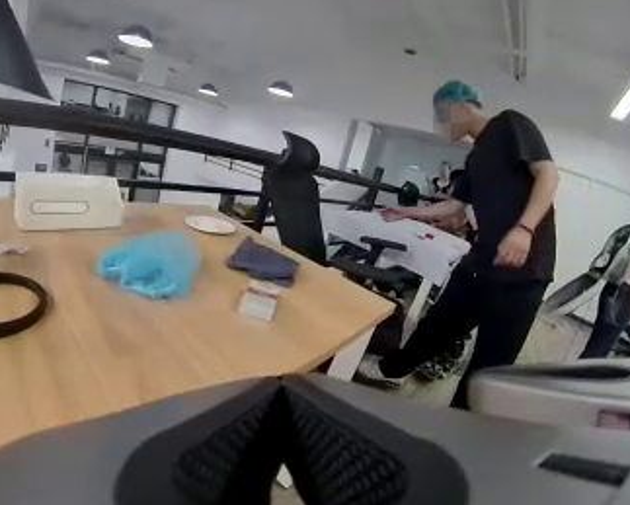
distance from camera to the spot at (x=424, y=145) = 558.0 cm
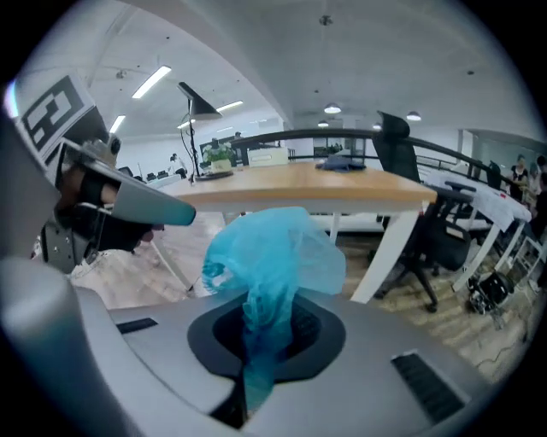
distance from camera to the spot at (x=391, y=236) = 29.0 cm
